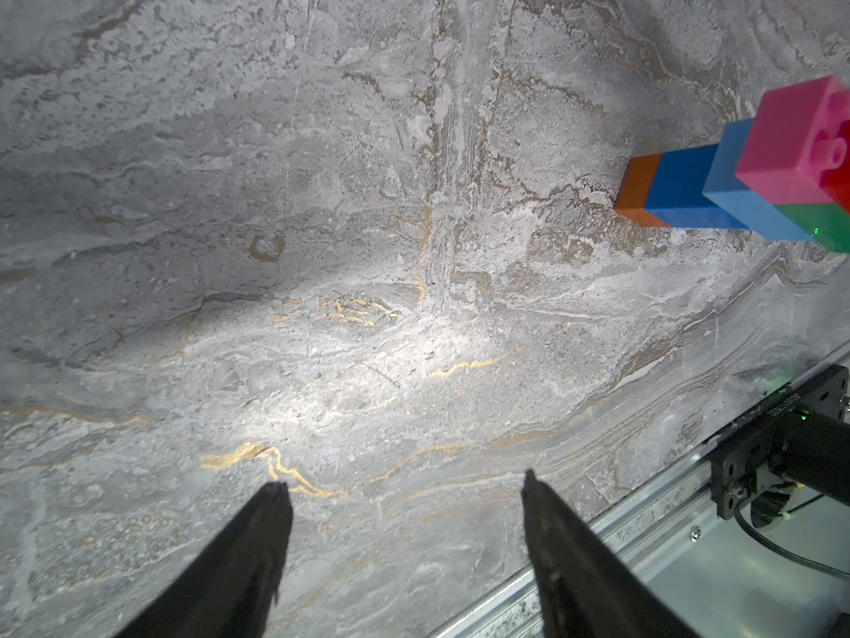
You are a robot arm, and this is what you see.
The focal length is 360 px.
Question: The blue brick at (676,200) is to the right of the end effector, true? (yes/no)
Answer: Yes

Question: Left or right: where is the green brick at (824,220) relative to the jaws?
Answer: Right

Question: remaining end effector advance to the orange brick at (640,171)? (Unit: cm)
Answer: 15.7 cm

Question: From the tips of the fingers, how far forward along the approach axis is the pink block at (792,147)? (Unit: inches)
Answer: 2.9 in

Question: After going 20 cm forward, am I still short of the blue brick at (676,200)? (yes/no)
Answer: No

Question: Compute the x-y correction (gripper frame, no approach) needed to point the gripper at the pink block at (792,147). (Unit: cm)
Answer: Right 13.7 cm and up 7.7 cm

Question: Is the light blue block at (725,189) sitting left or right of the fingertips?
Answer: Right

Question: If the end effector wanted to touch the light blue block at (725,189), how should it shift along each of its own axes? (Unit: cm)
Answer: Right 13.7 cm, up 5.9 cm and forward 9.5 cm

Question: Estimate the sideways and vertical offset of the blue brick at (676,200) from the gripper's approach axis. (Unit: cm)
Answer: Right 14.1 cm and up 4.8 cm

